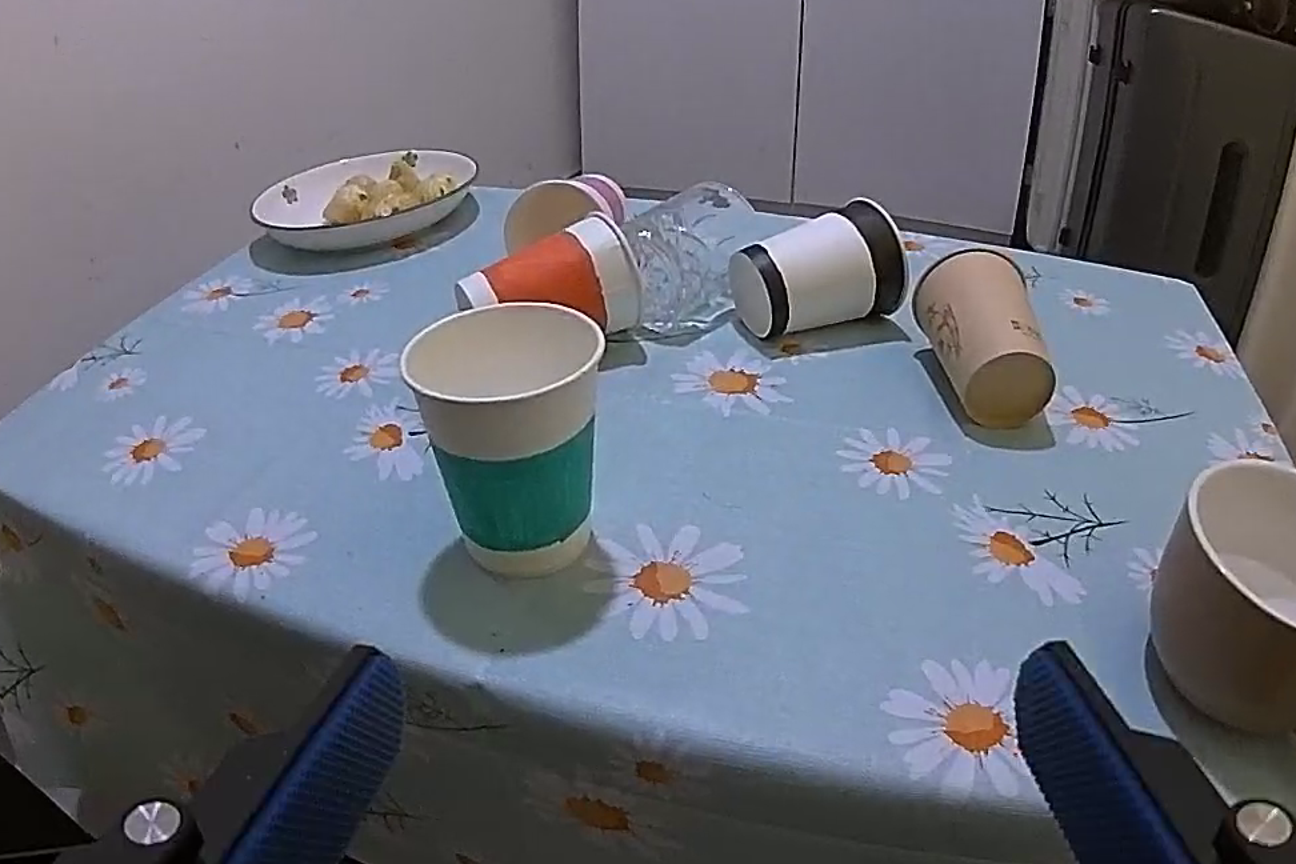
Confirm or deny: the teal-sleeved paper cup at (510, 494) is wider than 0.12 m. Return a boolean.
False
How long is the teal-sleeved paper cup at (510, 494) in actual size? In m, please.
About 0.106 m
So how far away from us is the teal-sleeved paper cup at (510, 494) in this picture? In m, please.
About 0.291 m
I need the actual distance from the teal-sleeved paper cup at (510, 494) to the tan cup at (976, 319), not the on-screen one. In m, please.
About 0.253 m
